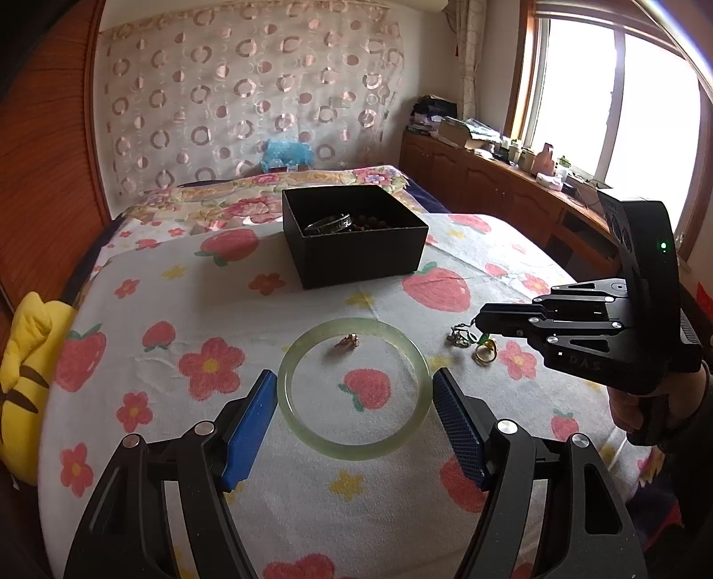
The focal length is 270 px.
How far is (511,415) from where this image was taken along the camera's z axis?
0.564ft

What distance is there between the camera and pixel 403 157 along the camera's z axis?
2080mm

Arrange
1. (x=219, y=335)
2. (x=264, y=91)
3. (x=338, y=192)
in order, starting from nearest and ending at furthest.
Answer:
(x=219, y=335)
(x=338, y=192)
(x=264, y=91)

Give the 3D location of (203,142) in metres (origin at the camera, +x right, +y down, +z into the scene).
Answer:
(-1.078, -1.132, 1.471)

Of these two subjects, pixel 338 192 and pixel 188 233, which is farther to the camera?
pixel 188 233

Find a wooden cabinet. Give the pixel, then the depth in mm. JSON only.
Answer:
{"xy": [490, 178], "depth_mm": 1351}

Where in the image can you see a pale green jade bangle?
(352, 441)

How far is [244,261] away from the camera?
0.280 m

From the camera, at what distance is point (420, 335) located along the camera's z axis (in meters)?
0.227

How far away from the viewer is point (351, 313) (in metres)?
0.239

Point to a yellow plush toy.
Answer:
(27, 356)

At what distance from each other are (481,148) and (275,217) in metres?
1.424

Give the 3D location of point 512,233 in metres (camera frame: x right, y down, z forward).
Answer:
(0.283, -0.126, 0.426)

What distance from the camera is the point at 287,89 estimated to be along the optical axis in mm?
1463

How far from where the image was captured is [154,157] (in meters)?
1.356

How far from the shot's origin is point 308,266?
0.775 feet

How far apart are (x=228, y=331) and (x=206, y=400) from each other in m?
0.065

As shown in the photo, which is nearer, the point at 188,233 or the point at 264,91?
the point at 188,233

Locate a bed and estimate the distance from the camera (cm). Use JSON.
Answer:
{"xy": [268, 196], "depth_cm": 111.4}

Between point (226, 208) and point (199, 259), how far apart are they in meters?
0.882

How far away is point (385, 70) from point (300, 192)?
207.2 cm
